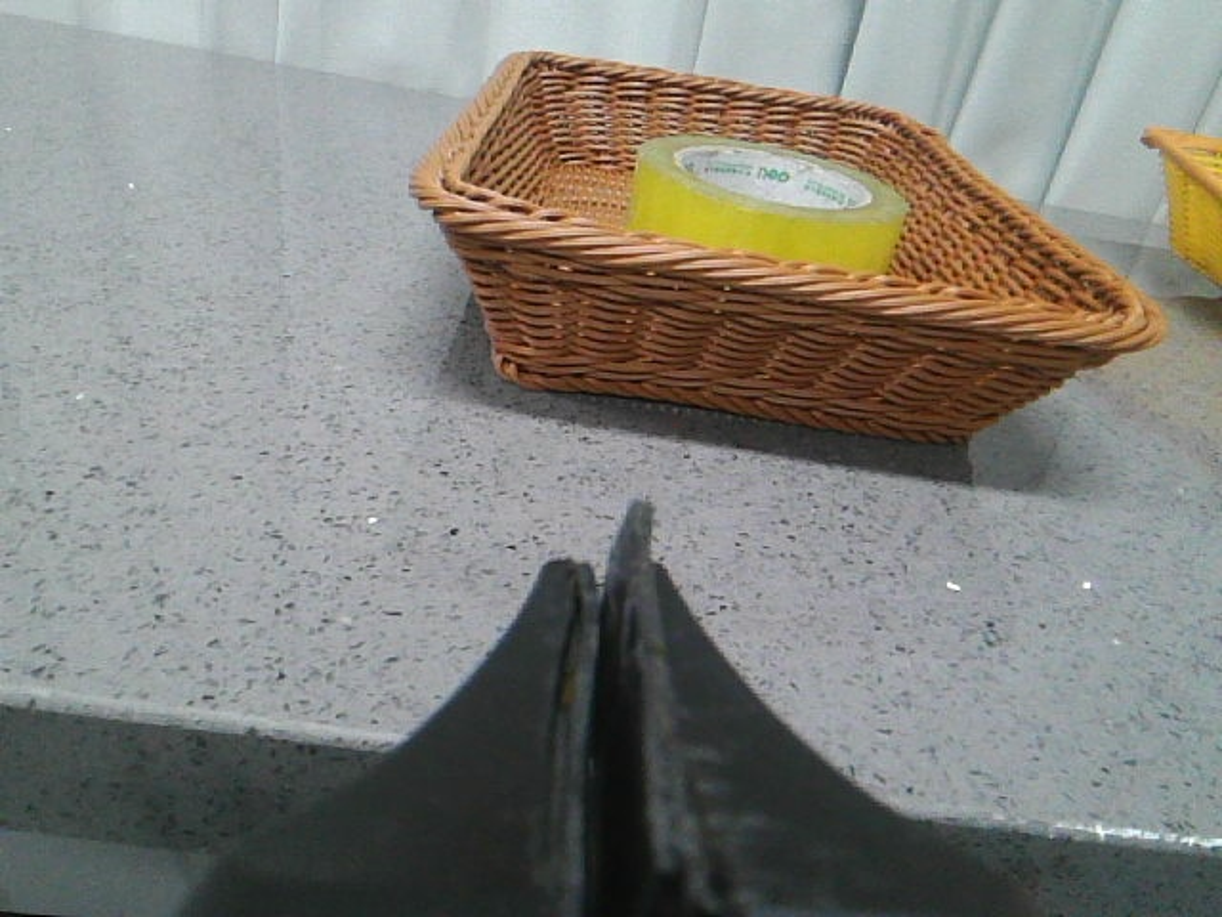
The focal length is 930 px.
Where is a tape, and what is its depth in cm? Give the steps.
Pixel: (718, 191)
Edge pixels: (633, 177), (903, 224)
Apparent size = √((903 − 633)² + (224 − 177)²) = 274 px
Physical size ≈ 10.5 cm
Distance from the camera = focal length × physical size / apparent size = 930 × 10.5 / 274 = 35.6 cm
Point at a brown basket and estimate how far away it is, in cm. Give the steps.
Pixel: (995, 306)
Edge pixels: (421, 204), (1153, 304)
Apparent size = √((1153 − 421)² + (304 − 204)²) = 739 px
Physical size ≈ 23.3 cm
Distance from the camera = focal length × physical size / apparent size = 930 × 23.3 / 739 = 29.3 cm
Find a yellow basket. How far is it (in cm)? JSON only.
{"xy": [1190, 224], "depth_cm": 57.5}
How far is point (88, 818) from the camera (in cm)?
18.6
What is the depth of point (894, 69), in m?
0.717
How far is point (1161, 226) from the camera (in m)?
0.759
